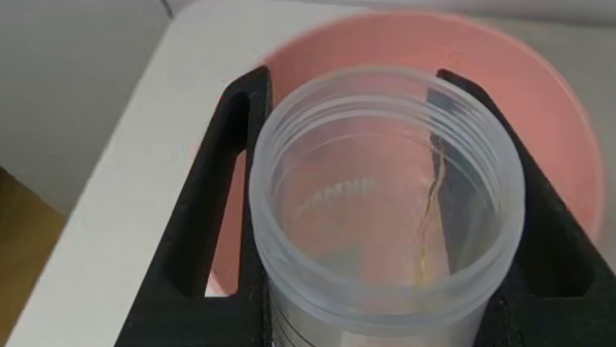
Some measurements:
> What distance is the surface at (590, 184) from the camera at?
22.9 cm
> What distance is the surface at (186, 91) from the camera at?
38.6 cm
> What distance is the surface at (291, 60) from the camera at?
28.5 cm
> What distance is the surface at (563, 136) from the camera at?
24.8 cm
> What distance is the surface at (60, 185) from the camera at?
82.8 cm
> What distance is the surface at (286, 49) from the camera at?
28.3 cm
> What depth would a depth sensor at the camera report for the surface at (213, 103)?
37.7 cm
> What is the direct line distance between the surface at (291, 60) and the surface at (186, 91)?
11.9 cm
